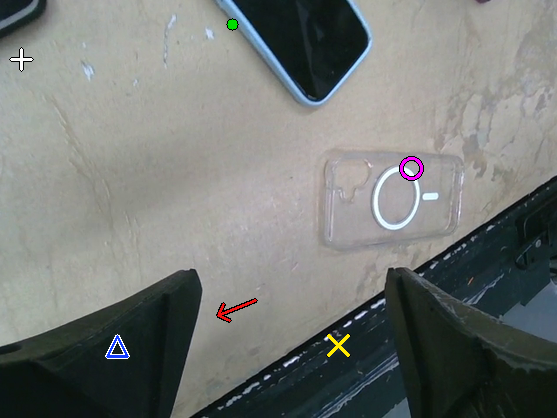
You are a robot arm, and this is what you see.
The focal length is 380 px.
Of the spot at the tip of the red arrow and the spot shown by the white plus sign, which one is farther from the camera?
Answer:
the spot at the tip of the red arrow
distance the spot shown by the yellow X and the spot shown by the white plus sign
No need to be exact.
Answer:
279 mm
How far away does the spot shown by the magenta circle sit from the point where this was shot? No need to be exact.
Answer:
316 mm
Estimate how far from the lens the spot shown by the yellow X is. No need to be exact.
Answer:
307 mm
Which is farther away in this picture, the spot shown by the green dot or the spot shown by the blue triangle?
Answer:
the spot shown by the green dot
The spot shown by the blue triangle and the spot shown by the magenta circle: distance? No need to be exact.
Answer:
282 mm
